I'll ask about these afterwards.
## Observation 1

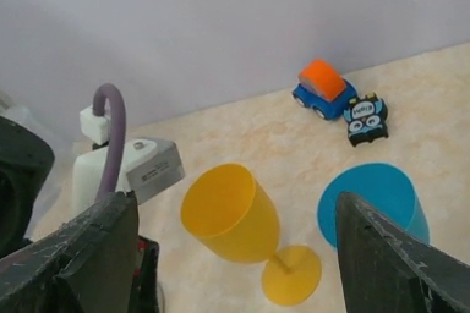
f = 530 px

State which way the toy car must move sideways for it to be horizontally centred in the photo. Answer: left
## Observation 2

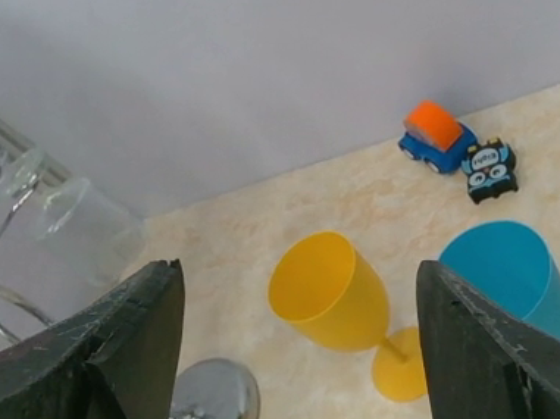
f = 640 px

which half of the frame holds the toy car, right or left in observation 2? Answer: right
